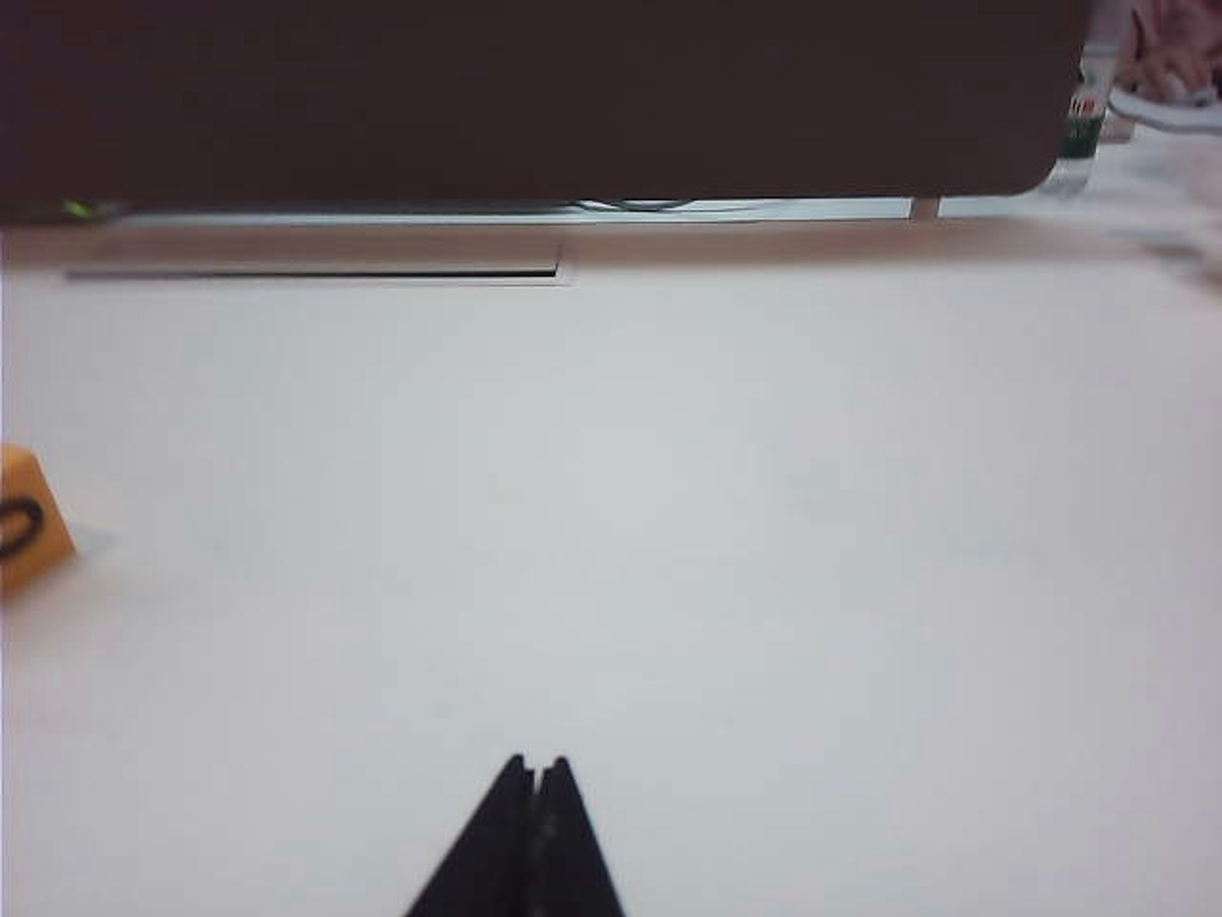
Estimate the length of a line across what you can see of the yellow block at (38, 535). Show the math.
Real size ≈ 5.0 cm
Edges: (38, 461), (38, 579)
Size in pixels = 579 − 461 = 118 px
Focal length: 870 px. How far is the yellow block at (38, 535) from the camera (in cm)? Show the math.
Depth = focal length × real size / size in pixels = 870 × 5.0 / 118 = 36.9 cm
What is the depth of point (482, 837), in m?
0.083
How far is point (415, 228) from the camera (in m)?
0.749
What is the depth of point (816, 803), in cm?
25.9
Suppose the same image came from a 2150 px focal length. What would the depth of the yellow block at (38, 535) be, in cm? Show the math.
Depth = focal length × real size / size in pixels = 2150 × 5.0 / 118 = 91.1 cm
